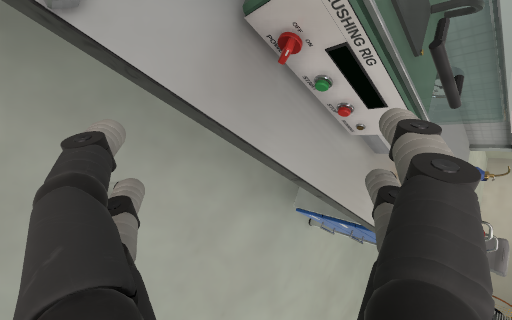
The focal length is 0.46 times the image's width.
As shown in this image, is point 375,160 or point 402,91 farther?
point 375,160

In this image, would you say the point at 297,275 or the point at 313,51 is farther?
the point at 297,275

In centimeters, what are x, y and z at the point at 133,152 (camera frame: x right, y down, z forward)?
(-52.2, -3.2, 103.1)

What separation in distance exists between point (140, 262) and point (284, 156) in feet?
3.251

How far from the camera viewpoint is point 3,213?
0.791 metres

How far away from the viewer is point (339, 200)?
51.7cm

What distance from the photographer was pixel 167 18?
0.266 metres

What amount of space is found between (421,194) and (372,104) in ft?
1.201

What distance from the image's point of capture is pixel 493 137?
4.123ft

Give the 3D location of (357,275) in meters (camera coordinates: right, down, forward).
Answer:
(1.011, 1.150, 2.413)

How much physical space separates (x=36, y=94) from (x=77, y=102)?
0.113 m

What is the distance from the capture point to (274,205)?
62.97 inches

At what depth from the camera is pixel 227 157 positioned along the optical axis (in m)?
1.340

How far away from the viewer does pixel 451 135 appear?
3.619 feet

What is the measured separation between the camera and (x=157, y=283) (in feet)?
3.705

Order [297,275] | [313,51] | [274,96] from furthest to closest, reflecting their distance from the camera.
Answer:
[297,275], [274,96], [313,51]

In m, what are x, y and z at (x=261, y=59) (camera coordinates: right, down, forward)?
(0.008, -0.148, 0.356)

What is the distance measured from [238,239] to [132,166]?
2.375 ft

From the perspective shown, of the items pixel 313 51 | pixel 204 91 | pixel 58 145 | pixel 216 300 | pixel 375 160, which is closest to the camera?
pixel 204 91

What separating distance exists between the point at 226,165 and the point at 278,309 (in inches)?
43.78

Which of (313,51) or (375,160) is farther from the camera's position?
(375,160)

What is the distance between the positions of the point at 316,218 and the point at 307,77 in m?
1.131

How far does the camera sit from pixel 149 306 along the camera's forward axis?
0.082 meters
